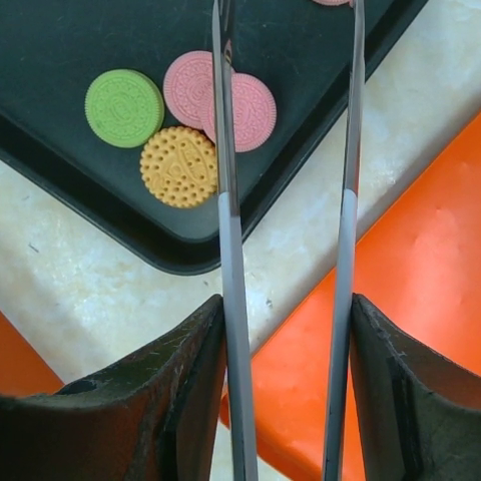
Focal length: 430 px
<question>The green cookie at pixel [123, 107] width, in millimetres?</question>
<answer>~47mm</answer>
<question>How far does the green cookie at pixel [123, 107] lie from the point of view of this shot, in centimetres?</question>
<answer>~25.4cm</answer>
